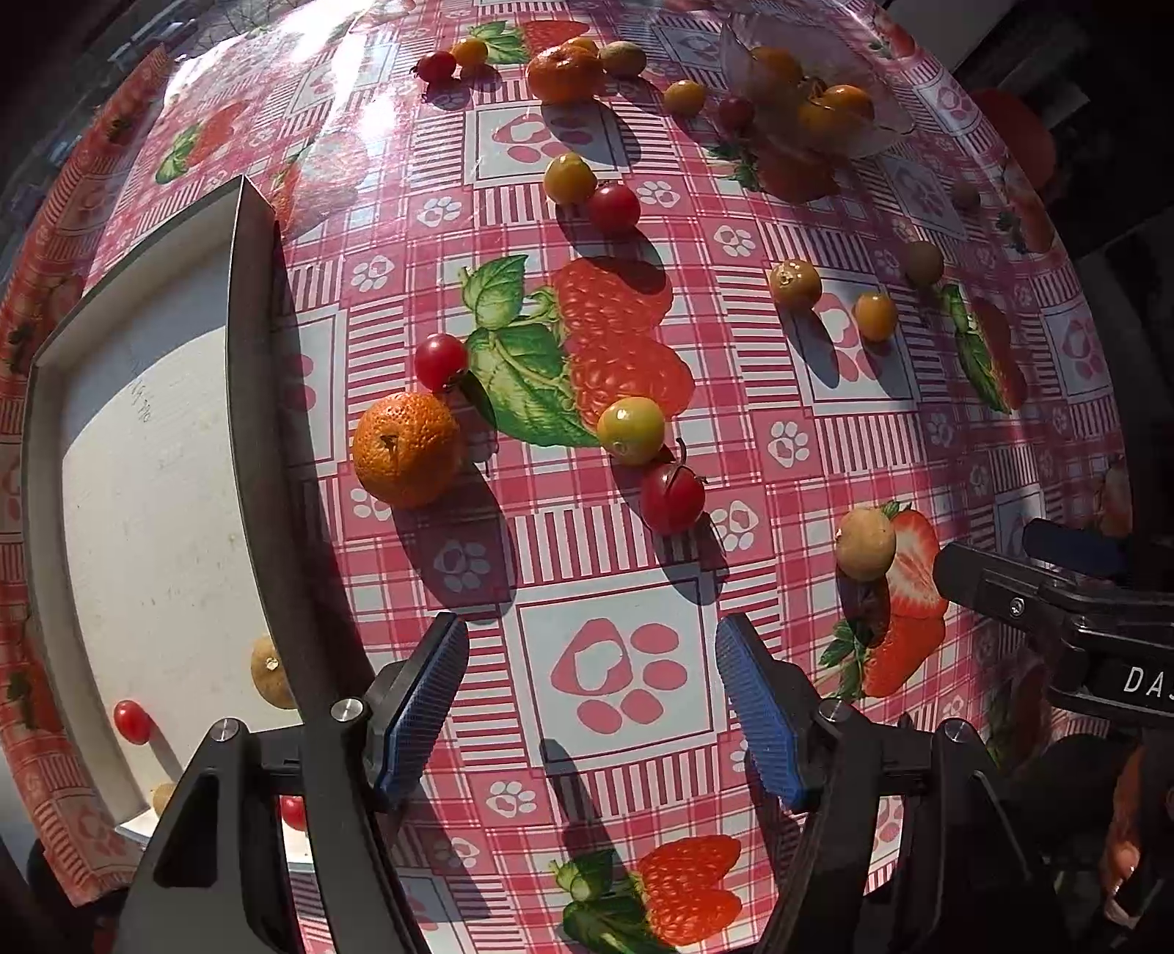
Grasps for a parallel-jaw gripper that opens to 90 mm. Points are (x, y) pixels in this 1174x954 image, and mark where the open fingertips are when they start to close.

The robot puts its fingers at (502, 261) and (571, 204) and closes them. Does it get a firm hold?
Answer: No

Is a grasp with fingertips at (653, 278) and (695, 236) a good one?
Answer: No

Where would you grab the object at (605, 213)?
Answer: [[556, 230], [605, 176]]

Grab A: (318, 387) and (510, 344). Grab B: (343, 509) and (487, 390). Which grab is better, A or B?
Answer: B

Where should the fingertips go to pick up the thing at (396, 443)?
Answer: [[375, 530], [463, 381]]

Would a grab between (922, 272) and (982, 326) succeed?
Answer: No

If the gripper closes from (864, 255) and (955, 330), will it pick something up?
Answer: No

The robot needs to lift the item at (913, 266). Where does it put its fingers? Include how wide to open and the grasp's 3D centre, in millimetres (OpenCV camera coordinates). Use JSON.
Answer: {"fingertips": [[888, 235], [939, 305]], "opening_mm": 47, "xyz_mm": [174, -125, 175]}

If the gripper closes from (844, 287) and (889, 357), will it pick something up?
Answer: Yes

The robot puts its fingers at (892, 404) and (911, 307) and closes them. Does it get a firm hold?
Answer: No

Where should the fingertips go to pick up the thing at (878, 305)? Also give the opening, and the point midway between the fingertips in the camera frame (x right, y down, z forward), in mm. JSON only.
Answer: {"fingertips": [[840, 282], [894, 363]], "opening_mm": 45, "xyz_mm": [127, -83, 168]}

